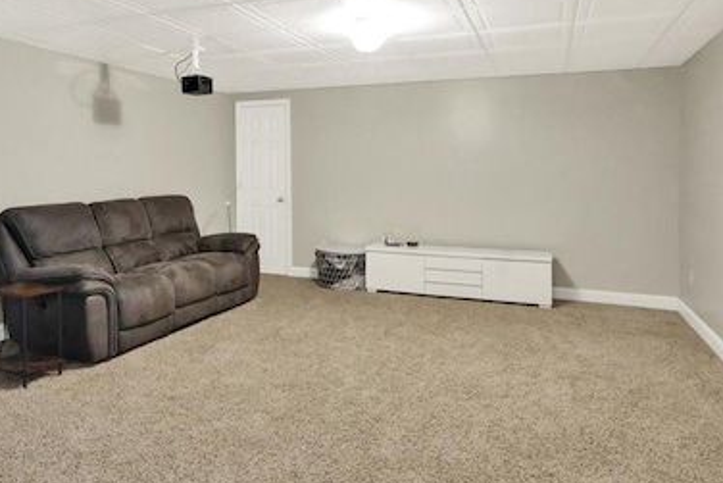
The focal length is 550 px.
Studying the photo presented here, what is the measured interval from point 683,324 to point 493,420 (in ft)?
9.26

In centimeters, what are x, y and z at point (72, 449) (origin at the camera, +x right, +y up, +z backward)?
(-137, -97, -261)

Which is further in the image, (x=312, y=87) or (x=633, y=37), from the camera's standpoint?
(x=312, y=87)

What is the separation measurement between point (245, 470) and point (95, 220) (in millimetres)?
3019

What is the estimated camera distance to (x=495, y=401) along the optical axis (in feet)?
10.8

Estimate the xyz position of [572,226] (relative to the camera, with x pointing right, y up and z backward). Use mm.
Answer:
(2113, 181, -5794)

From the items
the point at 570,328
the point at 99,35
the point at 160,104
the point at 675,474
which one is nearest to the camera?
the point at 675,474

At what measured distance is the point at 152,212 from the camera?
5294 millimetres

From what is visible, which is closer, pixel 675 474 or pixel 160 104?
pixel 675 474

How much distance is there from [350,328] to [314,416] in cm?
173

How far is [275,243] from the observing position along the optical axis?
6.97 m

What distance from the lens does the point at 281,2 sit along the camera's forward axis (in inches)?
125

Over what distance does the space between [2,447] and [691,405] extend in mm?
3578

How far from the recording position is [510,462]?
2609 millimetres

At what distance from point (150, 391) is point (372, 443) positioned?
1.42 m

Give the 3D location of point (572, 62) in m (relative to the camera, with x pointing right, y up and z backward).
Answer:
(1.91, 1.66, -5.11)

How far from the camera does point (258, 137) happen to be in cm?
688

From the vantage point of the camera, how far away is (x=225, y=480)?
239cm

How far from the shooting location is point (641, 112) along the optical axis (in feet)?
17.8

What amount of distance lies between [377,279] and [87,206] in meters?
2.99

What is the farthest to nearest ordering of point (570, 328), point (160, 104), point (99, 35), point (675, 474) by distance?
point (160, 104)
point (570, 328)
point (99, 35)
point (675, 474)

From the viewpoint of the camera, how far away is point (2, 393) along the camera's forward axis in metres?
3.24

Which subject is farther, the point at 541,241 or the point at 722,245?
the point at 541,241
